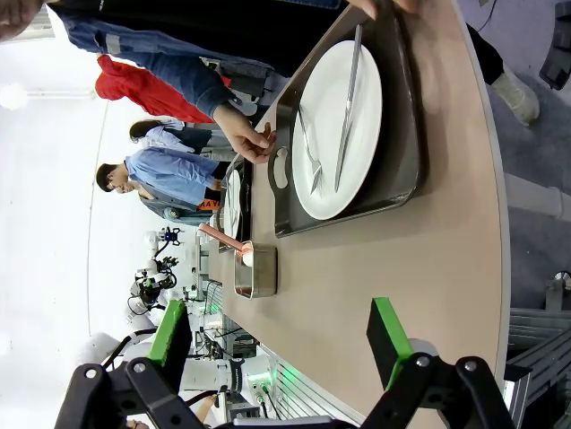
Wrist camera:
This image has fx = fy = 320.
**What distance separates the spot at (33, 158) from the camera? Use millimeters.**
3677 mm

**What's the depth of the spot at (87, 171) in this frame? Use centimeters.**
420.3 cm

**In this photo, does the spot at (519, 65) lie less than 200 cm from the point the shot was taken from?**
Yes

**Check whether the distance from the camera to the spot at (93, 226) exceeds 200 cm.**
Yes

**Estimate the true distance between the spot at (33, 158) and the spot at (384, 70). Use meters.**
5.070 m

